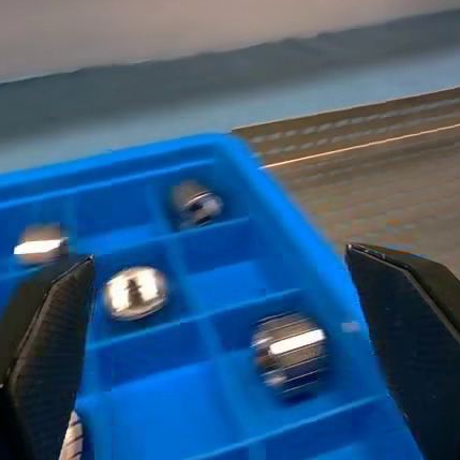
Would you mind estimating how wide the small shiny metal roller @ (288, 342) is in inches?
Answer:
1.3
